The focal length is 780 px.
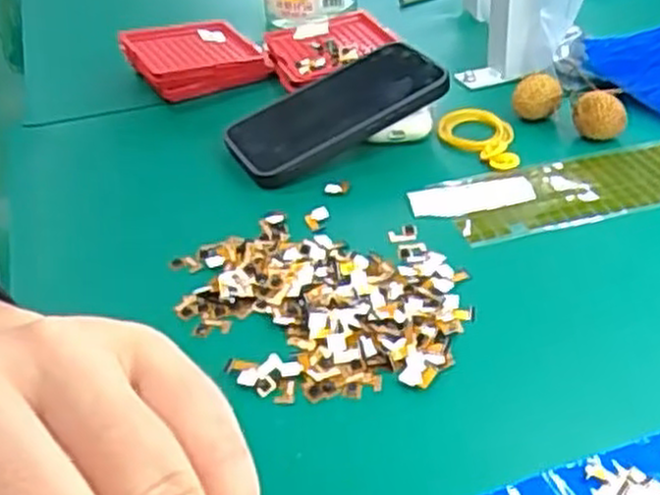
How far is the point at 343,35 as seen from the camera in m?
0.69

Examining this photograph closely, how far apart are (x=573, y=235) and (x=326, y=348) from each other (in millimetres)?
181

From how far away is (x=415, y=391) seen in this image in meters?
0.38

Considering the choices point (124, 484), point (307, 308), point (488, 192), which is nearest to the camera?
point (124, 484)

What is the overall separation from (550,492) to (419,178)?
261mm

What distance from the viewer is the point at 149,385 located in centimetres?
15.3

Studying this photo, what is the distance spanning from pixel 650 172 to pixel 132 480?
497 mm

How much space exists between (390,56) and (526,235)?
0.19 metres

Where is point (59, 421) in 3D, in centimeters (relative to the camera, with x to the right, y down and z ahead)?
(-4.8, 3.1, 14.1)

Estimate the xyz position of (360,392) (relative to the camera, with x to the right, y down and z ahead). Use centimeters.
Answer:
(1.5, 6.9, 38.0)

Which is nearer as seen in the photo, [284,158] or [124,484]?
[124,484]

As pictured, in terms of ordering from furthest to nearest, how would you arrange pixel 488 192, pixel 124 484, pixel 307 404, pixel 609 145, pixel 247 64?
pixel 247 64 → pixel 609 145 → pixel 488 192 → pixel 307 404 → pixel 124 484

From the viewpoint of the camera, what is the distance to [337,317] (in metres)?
0.41

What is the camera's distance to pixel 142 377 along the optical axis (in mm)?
155

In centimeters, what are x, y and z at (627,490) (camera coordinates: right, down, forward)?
(12.2, 9.9, 32.4)

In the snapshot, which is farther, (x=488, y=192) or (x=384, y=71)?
(x=384, y=71)

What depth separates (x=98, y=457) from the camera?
0.448 feet

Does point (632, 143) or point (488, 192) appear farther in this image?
point (632, 143)

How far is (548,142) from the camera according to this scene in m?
0.59

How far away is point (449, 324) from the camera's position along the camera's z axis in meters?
0.41

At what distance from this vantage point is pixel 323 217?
497 mm

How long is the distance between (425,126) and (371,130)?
0.06 meters
